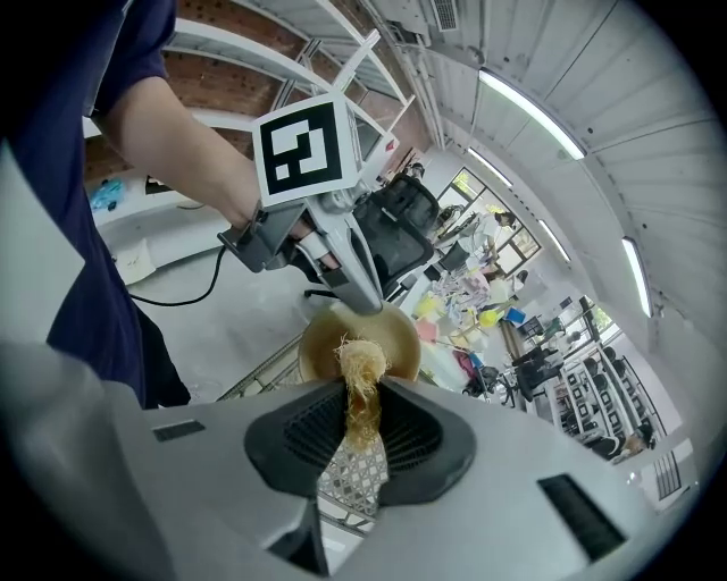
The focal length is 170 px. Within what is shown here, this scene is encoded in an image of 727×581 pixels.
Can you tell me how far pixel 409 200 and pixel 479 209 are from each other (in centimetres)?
474.6

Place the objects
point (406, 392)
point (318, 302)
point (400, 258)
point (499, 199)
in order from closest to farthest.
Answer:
point (406, 392), point (400, 258), point (318, 302), point (499, 199)

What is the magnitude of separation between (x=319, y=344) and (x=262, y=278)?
50.11 inches

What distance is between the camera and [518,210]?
3.480m

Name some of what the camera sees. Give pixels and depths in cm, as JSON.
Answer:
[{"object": "bowl", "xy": [392, 342], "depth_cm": 17.5}]

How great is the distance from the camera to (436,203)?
68.1 centimetres

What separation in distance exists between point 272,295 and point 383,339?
121.1 cm

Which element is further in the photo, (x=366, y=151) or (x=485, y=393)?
(x=366, y=151)

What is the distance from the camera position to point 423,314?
70.1 cm

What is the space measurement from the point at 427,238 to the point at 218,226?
1.513 metres

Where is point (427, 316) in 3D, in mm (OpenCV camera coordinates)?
(271, 122, 720)

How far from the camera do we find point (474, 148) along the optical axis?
101.78 inches

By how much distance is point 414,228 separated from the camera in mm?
711

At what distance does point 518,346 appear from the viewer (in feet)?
11.211

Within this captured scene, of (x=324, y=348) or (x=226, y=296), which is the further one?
(x=226, y=296)

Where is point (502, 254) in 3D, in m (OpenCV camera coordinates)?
(3.775, -0.923, 3.954)

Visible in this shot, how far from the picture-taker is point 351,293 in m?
0.155

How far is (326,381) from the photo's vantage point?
0.094 m
